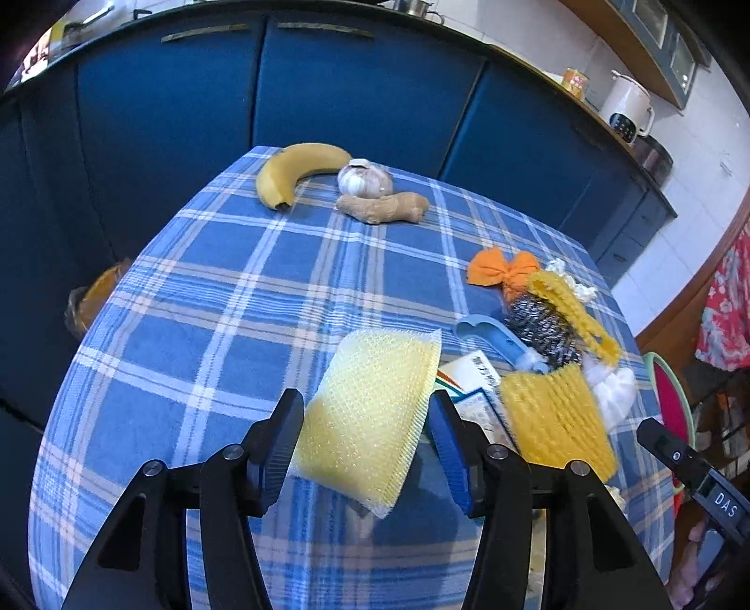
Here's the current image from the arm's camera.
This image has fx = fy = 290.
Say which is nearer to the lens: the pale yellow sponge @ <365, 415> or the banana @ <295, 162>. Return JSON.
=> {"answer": "pale yellow sponge"}
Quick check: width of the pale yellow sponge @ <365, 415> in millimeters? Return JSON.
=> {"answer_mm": 49}
